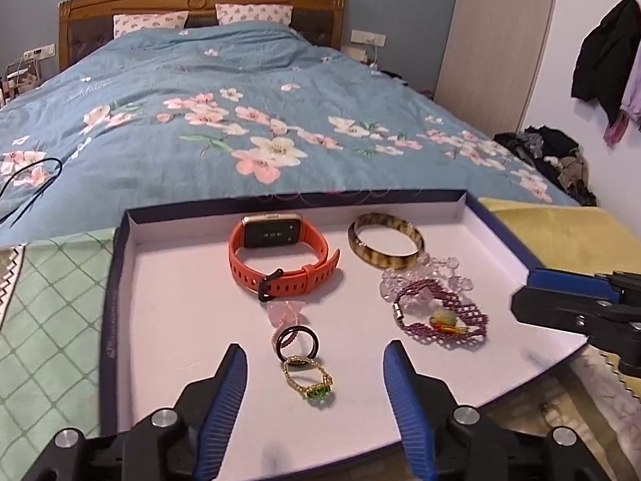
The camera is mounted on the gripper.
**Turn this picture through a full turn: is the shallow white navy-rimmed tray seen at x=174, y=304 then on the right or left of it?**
left

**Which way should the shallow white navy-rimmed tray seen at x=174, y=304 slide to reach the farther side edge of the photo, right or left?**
right

